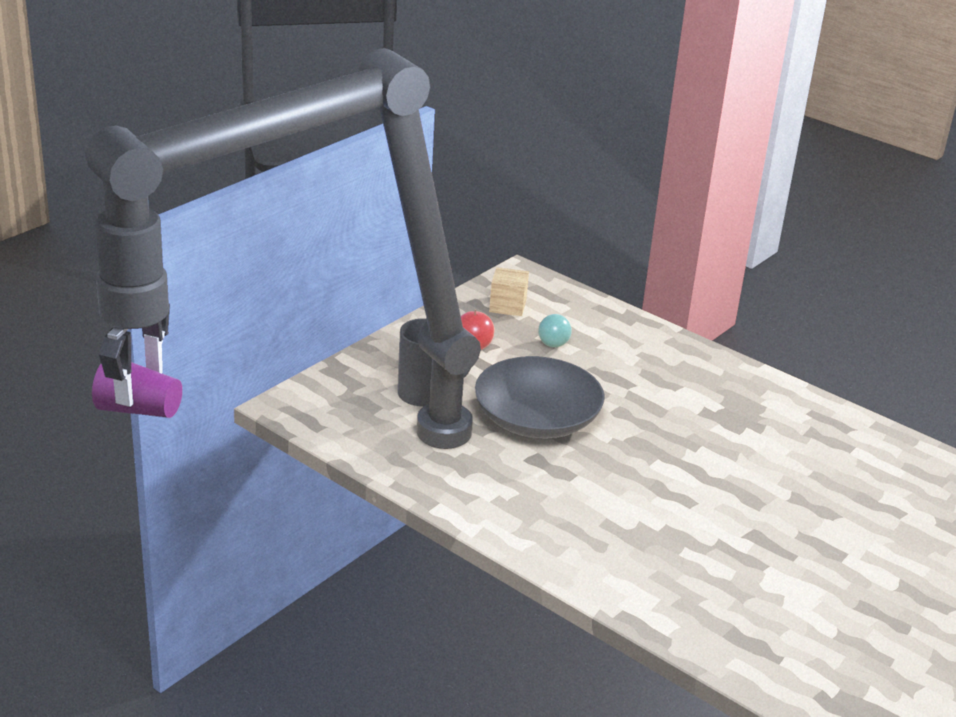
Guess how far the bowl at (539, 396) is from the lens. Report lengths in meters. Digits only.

2.27

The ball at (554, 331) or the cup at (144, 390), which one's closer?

cup

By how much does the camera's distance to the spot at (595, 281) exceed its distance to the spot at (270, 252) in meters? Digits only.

1.66

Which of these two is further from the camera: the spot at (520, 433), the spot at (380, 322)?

spot at (380, 322)

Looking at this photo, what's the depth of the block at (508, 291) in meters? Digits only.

2.46

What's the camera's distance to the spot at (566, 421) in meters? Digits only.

2.22

